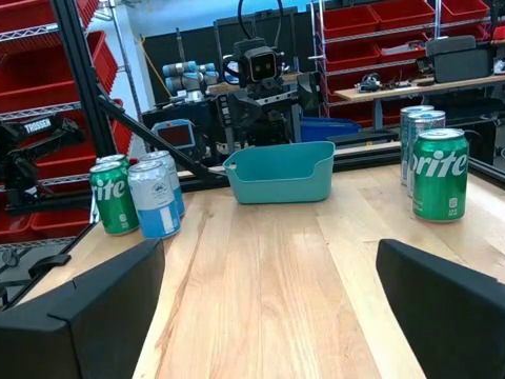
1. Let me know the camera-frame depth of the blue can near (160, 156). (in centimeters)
The depth is 58.3 centimeters.
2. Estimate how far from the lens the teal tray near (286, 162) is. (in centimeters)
I'd say 70.5 centimeters.
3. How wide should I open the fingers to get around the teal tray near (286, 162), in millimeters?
Approximately 186 millimeters.
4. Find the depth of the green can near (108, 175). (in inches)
It's roughly 22.1 inches from the lens.
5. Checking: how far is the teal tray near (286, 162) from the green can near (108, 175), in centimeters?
Best guess: 34.6 centimeters.
